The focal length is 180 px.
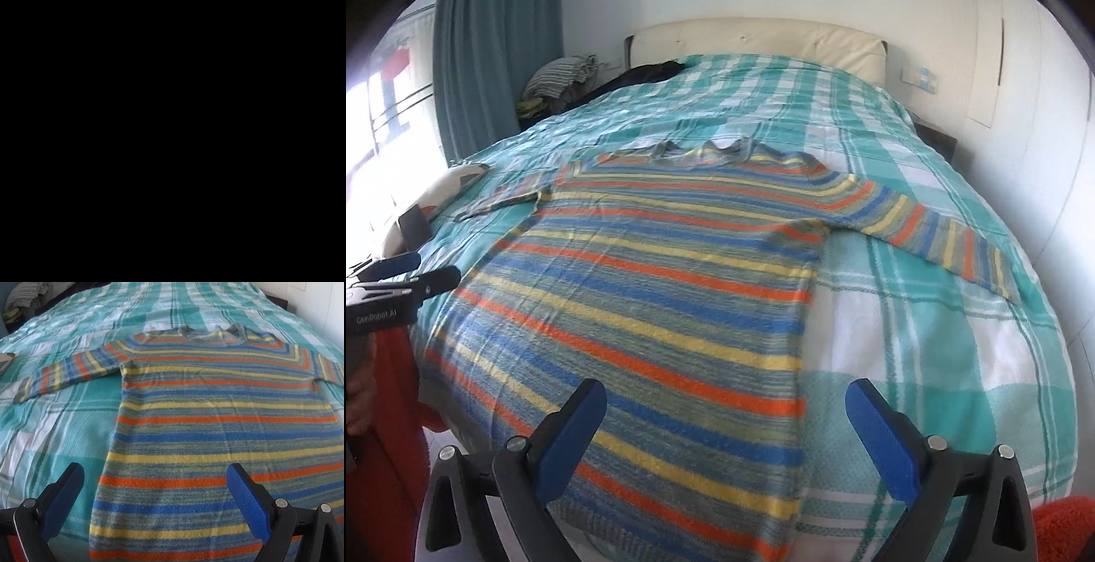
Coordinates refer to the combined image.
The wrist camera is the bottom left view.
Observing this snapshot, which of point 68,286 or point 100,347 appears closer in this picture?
point 100,347

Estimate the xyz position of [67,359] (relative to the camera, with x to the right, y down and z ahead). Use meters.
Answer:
(-0.241, -0.145, 0.353)

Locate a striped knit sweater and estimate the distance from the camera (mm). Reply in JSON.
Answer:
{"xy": [215, 424], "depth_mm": 221}

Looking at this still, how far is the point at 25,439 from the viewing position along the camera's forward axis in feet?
0.67

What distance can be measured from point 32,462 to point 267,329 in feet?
2.12

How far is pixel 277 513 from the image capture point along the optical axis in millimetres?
64

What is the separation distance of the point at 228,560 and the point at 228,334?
43.2 centimetres

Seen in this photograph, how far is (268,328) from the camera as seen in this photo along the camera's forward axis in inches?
18.01

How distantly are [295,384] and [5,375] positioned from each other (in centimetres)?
72.6

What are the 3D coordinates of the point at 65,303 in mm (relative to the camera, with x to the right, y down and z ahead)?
(-898, -1029, 1109)

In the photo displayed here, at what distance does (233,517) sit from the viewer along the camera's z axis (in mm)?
153

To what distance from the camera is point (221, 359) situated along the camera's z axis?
12.87 inches

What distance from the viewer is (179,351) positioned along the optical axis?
346 mm

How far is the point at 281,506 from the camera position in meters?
0.07

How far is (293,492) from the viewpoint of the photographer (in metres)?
0.16

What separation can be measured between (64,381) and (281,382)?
39.7 cm

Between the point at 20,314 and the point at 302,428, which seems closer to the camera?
the point at 302,428

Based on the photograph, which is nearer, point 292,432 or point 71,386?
point 292,432
